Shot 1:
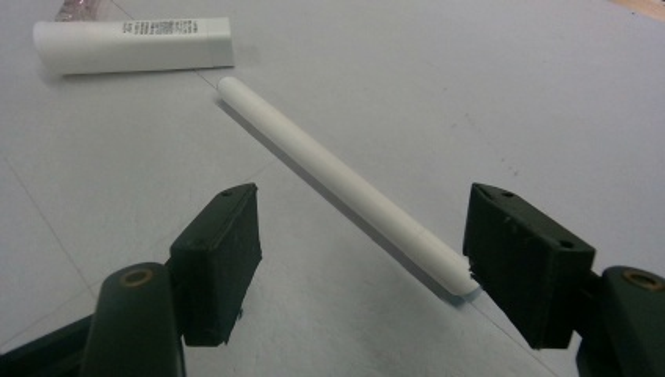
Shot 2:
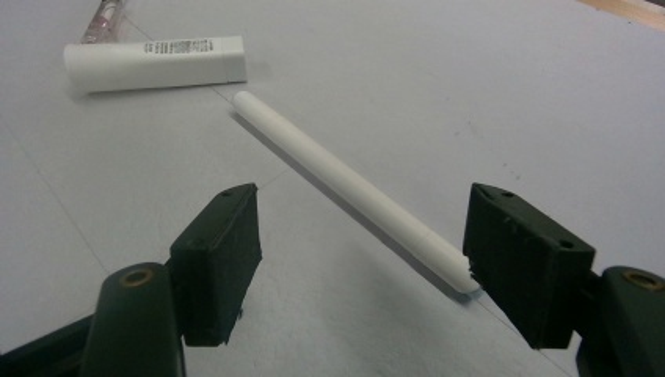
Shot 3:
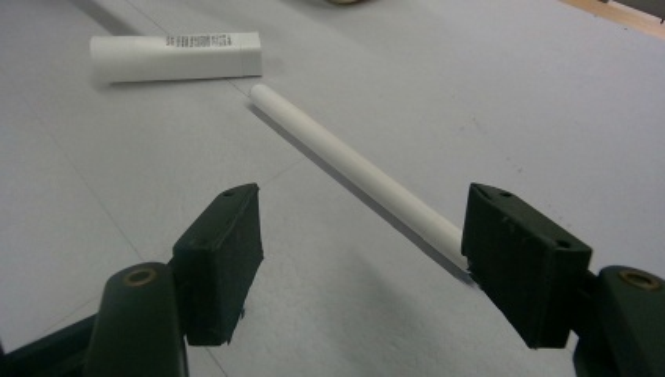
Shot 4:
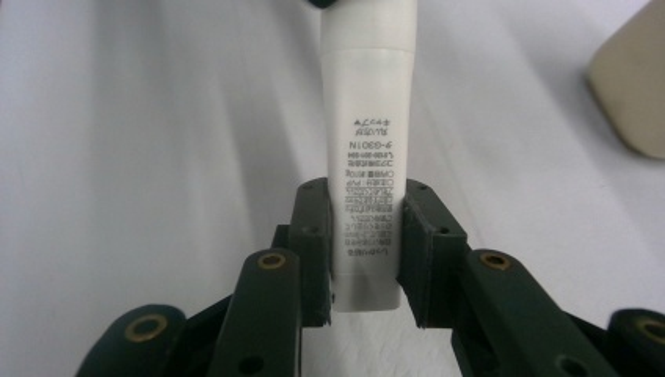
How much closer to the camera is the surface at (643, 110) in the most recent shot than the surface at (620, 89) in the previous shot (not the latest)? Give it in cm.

4.6 centimetres

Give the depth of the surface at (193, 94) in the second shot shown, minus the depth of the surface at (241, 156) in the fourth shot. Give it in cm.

4.1 centimetres

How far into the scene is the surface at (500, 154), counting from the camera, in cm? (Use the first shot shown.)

16.9 centimetres

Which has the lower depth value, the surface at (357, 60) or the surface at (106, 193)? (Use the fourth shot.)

the surface at (357, 60)

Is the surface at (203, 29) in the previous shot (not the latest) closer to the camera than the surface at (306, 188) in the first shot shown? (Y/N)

N

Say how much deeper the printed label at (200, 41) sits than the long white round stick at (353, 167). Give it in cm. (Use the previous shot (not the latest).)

3.0 centimetres

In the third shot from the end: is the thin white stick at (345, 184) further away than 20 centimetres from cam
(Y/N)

N

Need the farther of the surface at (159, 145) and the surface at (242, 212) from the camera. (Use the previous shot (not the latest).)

the surface at (159, 145)

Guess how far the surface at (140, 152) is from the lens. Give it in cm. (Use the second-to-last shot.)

16.6 centimetres

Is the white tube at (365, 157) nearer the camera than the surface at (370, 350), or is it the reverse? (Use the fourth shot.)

the white tube at (365, 157)

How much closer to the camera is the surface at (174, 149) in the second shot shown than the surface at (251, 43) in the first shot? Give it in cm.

3.7 centimetres

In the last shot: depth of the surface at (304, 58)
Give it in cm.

18.4 centimetres

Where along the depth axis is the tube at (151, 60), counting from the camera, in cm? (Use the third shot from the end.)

17.6 centimetres

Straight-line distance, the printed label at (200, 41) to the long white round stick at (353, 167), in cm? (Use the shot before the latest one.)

11.5 centimetres

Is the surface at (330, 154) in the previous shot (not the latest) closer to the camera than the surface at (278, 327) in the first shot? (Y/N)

N

